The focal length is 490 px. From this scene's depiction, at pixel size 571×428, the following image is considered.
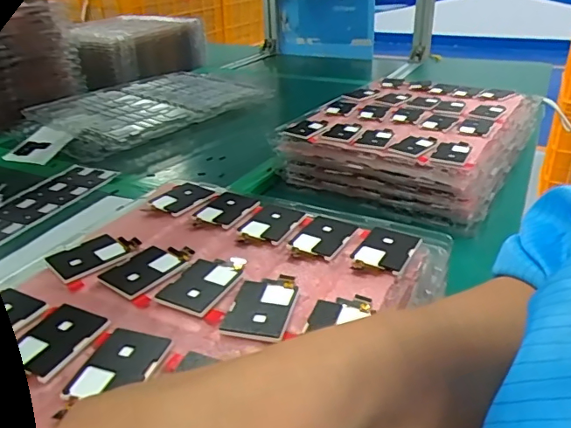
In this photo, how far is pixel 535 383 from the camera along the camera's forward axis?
0.148m

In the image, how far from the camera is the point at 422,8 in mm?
1178

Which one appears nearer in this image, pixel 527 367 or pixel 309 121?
pixel 527 367

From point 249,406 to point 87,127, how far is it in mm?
632

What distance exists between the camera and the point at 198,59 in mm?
1155

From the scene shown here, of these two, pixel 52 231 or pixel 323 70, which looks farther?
pixel 323 70

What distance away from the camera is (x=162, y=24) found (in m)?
1.058

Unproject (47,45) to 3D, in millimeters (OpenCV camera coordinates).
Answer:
(-397, -281, 817)

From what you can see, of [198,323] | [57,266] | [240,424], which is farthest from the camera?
[57,266]

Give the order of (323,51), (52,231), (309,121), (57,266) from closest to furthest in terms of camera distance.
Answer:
1. (57,266)
2. (52,231)
3. (309,121)
4. (323,51)

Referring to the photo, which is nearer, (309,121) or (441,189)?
(441,189)

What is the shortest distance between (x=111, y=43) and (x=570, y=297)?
0.938 metres

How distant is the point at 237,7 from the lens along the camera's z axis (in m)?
2.011

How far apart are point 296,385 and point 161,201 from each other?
282 millimetres

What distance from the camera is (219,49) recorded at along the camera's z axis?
1234mm

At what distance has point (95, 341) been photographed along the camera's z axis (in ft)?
0.874

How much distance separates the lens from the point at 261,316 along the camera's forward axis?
0.903 ft

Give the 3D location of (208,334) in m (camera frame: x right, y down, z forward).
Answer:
(-0.043, 0.067, 0.271)

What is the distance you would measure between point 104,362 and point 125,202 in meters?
0.316

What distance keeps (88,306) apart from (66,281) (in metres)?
0.026

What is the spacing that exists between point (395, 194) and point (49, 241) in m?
0.366

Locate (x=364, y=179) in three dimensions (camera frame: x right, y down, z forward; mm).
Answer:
(91, -40, 565)

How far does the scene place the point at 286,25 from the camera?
4.446 feet
